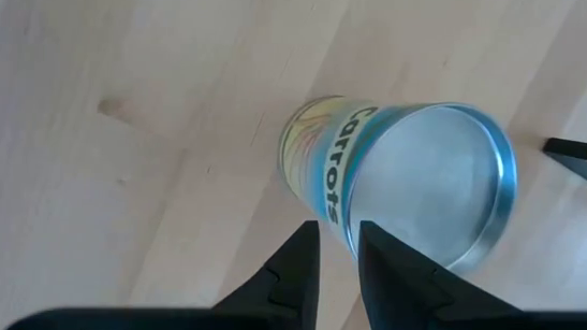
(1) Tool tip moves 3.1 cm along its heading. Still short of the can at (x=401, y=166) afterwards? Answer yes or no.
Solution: No
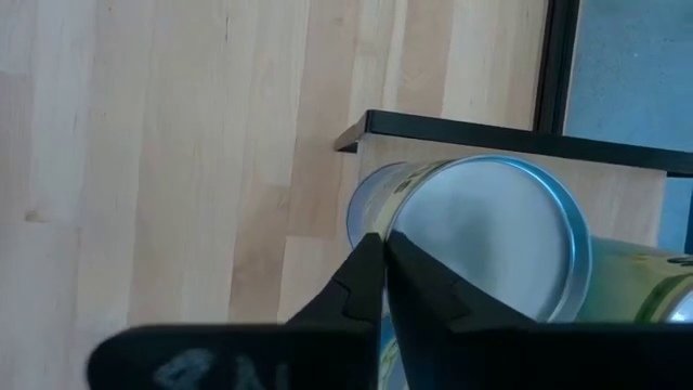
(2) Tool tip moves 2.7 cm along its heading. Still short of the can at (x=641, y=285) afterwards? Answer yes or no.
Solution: No
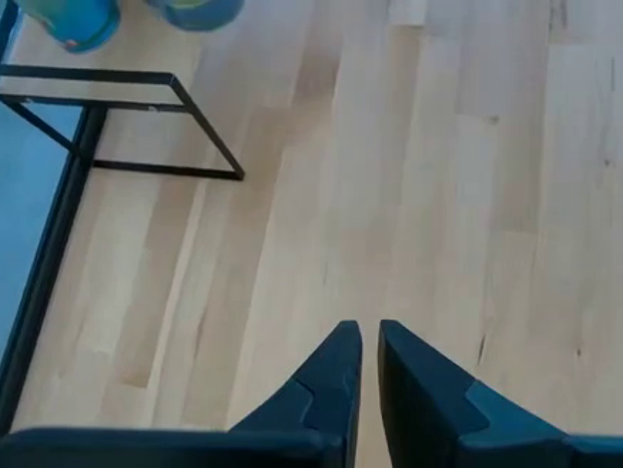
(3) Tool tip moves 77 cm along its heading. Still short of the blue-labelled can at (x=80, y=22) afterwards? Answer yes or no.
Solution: No
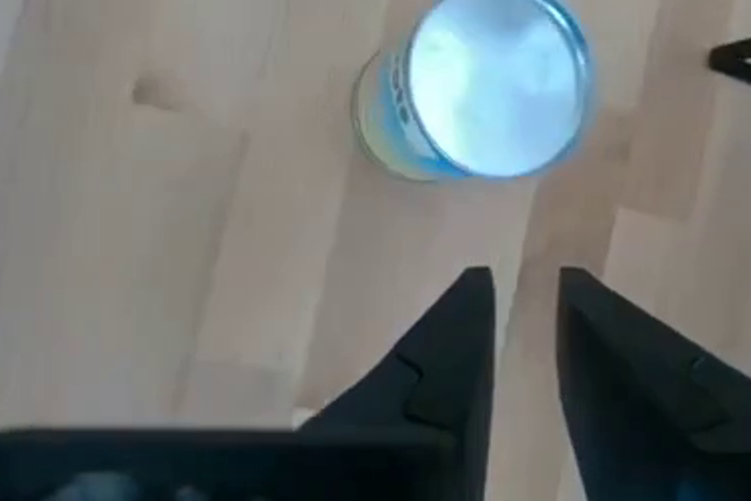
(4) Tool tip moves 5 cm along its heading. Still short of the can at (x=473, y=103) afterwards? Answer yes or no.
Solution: Yes
